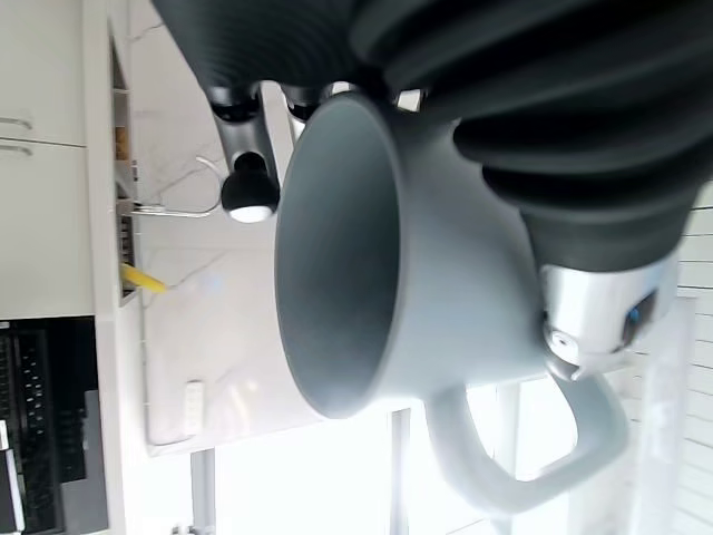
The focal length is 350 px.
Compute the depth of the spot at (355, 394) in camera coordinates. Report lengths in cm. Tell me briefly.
The z-distance from the camera to the spot at (355, 394) is 10.6 cm.
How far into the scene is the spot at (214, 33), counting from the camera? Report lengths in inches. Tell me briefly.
The estimated depth of the spot at (214, 33) from the camera is 2.5 in.
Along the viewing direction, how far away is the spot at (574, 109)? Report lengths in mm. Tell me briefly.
From the lens, the spot at (574, 109) is about 47 mm away.
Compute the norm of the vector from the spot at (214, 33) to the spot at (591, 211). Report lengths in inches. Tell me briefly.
Straight-line distance, the spot at (214, 33) to the spot at (591, 211): 2.8 in.
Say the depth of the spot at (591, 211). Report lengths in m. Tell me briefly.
The distance from the camera to the spot at (591, 211) is 0.053 m.
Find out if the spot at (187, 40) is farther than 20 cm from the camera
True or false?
false
